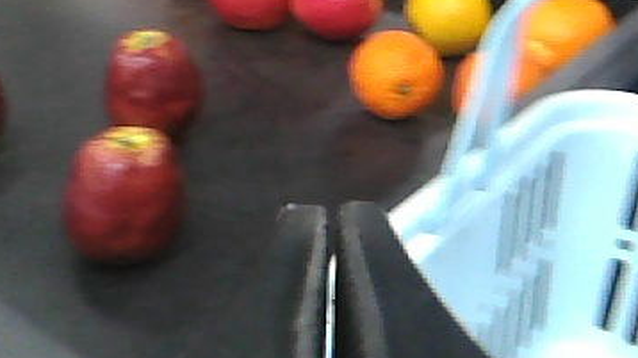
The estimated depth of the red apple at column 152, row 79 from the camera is 643 millimeters.
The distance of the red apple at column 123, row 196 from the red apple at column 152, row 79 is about 150 millimeters.
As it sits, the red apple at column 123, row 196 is 79 millimeters tall.
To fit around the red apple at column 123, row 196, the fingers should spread 69 millimeters.
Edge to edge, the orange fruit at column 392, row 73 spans 75 millimeters.
